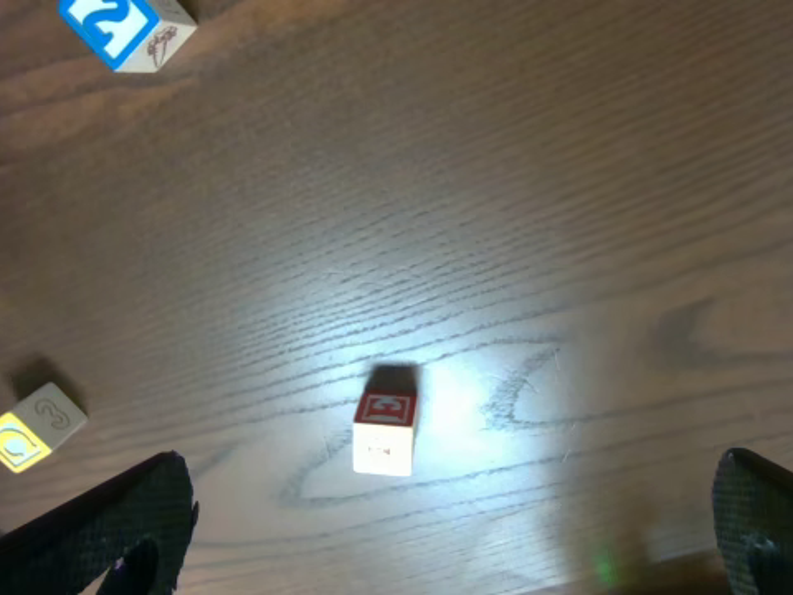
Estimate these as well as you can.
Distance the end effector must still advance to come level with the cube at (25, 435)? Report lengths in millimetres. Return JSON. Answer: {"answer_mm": 148}
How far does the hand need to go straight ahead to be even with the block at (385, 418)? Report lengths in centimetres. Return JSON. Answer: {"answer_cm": 15}
